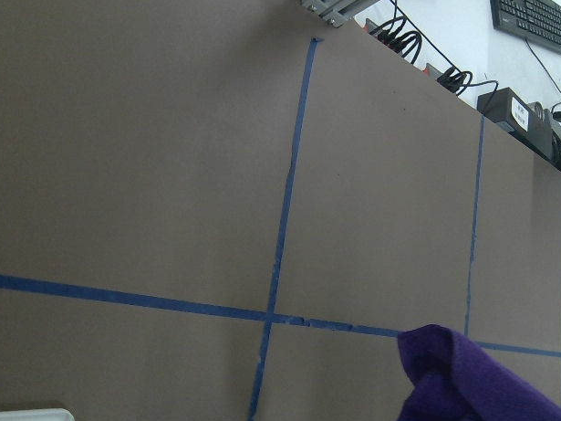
Operator: Need the closer of the point at x=300, y=93 and the point at x=182, y=198 to the camera.
Robot: The point at x=182, y=198.
Operator: Of the point at x=526, y=215 and the point at x=283, y=105, which lies nearer to the camera?
Robot: The point at x=283, y=105.
Operator: need distance the point at x=46, y=199 to the point at x=182, y=198
Robot: ~115 millimetres.
Operator: How far does the point at x=383, y=131 lie from the point of view of this shot?
Robot: ~595 millimetres.
Operator: Compute the depth of the point at x=344, y=99 in camera coordinates.
Robot: ~553 millimetres.
